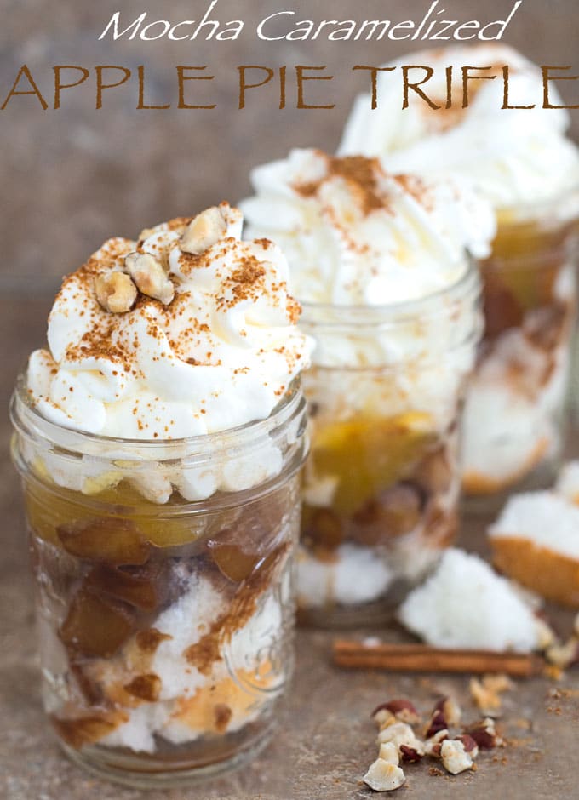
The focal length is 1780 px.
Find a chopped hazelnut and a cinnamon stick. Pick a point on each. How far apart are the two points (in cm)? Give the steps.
Chopped hazelnut: pixel (150, 277), depth: about 45.4 cm
Cinnamon stick: pixel (432, 660), depth: about 52.8 cm
Offset across the image: about 13.3 cm
Depth offset = 52.8 - 45.4 = 7.4 cm
Total distance = sqrt(offset across the image^2 + depth offset^2) = sqrt(13.3^2 + 7.4^2) = 15.2 cm
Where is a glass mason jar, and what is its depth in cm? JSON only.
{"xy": [164, 590], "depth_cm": 45.6}
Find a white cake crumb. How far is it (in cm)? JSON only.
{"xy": [468, 608], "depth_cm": 53.9}
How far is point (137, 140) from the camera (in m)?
0.721
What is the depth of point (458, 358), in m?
0.539
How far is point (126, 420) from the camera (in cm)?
44.6
